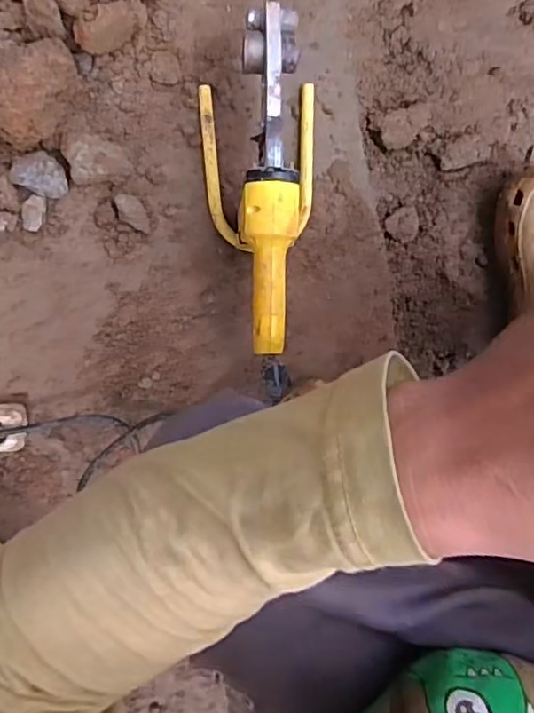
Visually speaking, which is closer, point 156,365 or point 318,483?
point 318,483

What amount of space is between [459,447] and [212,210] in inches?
18.56

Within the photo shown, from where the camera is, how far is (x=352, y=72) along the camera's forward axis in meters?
0.60

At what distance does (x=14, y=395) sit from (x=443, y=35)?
59.1 cm

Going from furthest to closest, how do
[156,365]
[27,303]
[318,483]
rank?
[156,365] > [27,303] > [318,483]

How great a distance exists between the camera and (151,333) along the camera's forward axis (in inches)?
24.86

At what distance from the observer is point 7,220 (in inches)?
22.16

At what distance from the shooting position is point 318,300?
0.64 meters

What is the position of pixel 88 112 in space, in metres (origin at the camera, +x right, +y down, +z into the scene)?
(-0.186, -0.256, 0.574)

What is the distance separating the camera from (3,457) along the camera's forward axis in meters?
0.63

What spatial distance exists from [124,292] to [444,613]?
413mm

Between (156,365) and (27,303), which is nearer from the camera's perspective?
(27,303)

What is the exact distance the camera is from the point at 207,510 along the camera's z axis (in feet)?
0.74

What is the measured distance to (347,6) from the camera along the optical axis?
584 millimetres

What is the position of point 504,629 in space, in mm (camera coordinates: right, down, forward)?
(128, 141, 355)

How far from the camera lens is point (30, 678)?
0.858 ft

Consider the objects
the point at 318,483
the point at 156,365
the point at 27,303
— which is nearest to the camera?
the point at 318,483

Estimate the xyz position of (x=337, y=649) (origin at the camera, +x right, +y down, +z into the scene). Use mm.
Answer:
(37, 151, 353)

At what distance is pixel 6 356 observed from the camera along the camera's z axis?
585 mm

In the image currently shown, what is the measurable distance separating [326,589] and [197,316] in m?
0.36

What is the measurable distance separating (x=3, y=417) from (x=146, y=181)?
0.27 m

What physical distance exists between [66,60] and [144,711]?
0.68m
